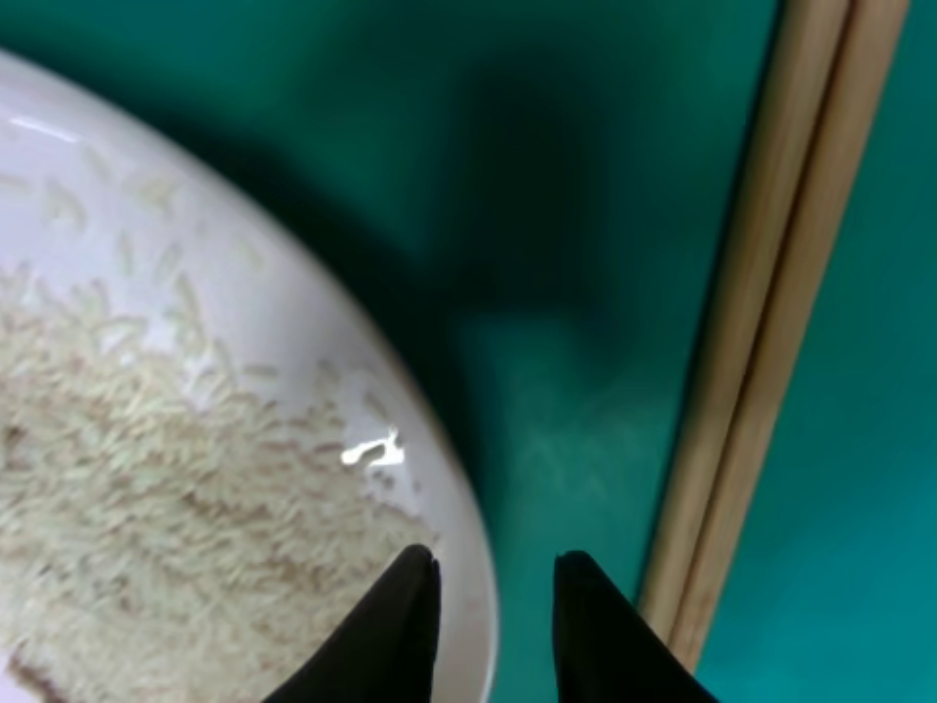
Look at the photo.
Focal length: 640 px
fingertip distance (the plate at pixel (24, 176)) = 0.096 metres
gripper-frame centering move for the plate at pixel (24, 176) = 0.073 metres to the left, 0.054 metres up
